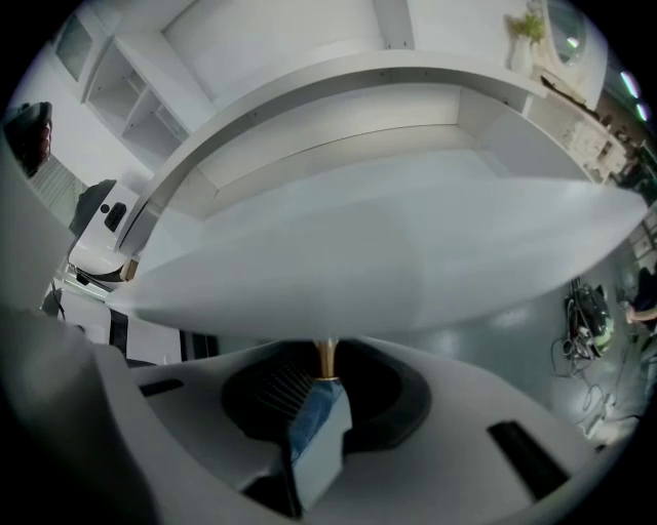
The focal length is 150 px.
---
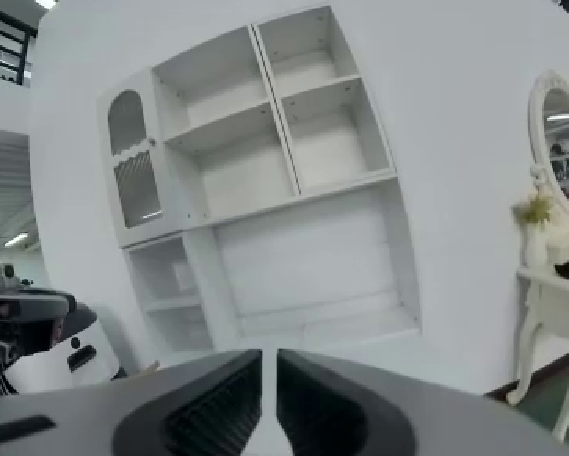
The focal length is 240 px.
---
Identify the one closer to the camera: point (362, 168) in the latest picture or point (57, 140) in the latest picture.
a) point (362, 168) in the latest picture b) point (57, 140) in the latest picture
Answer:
a) point (362, 168) in the latest picture
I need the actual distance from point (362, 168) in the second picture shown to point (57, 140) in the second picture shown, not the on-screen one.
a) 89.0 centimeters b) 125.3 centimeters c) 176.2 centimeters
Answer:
c) 176.2 centimeters
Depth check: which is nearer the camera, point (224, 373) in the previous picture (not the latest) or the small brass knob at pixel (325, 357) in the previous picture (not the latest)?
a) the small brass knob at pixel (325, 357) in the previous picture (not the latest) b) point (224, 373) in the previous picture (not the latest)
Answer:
b) point (224, 373) in the previous picture (not the latest)
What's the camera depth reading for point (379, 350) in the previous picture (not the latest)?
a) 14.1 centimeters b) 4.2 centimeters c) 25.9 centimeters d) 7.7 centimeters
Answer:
d) 7.7 centimeters
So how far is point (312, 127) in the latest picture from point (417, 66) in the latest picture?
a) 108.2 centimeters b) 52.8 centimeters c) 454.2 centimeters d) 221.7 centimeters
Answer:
b) 52.8 centimeters
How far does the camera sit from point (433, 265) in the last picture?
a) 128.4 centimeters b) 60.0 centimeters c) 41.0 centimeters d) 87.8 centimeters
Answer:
d) 87.8 centimeters
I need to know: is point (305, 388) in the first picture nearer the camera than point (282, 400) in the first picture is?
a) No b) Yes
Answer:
a) No
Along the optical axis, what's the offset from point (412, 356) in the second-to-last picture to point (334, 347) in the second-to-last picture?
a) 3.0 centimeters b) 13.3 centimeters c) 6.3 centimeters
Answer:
a) 3.0 centimeters
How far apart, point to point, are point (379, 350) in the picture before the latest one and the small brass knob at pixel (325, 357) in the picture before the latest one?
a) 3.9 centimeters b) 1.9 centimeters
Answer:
a) 3.9 centimeters
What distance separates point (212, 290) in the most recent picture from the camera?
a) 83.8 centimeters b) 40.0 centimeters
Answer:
a) 83.8 centimeters
